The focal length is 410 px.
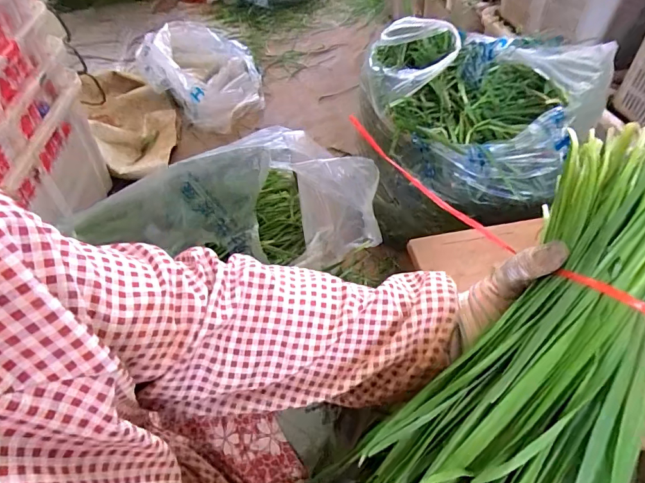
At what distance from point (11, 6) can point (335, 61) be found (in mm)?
1204

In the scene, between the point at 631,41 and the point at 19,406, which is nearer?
the point at 19,406

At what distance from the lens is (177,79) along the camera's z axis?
4.809 feet

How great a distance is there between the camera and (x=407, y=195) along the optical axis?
3.195ft

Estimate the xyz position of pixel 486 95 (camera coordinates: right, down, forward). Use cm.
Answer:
(34.3, -30.5, 86.2)

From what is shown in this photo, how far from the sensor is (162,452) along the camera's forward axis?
10.68 inches

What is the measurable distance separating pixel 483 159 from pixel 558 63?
24.3 centimetres

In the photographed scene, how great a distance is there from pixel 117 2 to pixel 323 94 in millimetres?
1363

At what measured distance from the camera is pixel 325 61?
1.787 metres

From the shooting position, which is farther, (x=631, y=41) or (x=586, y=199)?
(x=631, y=41)

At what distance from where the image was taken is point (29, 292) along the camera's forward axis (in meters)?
0.185

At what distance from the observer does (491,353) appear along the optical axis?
0.896 ft

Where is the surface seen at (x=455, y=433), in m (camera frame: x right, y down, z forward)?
(0.084, 0.121, 0.260)

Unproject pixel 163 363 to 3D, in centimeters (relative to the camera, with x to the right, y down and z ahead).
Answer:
(-10.8, 8.3, 28.0)

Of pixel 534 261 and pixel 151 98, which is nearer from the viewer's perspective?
pixel 534 261

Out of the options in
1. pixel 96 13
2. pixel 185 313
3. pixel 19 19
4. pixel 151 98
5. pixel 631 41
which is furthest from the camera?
pixel 96 13

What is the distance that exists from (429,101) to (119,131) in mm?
1012

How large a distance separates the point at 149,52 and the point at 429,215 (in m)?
1.187

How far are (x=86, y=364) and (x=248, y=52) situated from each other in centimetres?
172.1

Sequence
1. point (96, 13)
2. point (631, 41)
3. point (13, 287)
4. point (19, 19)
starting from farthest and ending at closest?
point (96, 13)
point (631, 41)
point (19, 19)
point (13, 287)

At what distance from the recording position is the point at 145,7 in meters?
2.163

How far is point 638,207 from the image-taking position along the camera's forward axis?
26.2 cm

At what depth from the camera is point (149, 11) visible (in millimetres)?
2126
